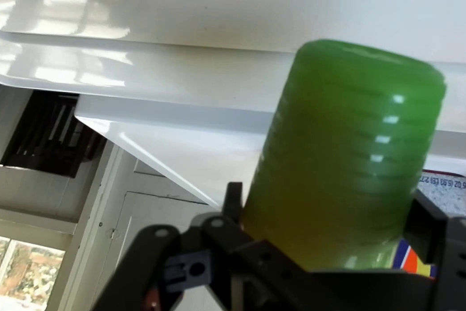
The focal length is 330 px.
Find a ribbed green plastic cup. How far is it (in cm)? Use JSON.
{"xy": [350, 138], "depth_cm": 11.9}
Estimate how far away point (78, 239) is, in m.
1.339
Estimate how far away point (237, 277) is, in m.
0.096
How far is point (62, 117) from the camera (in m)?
1.471
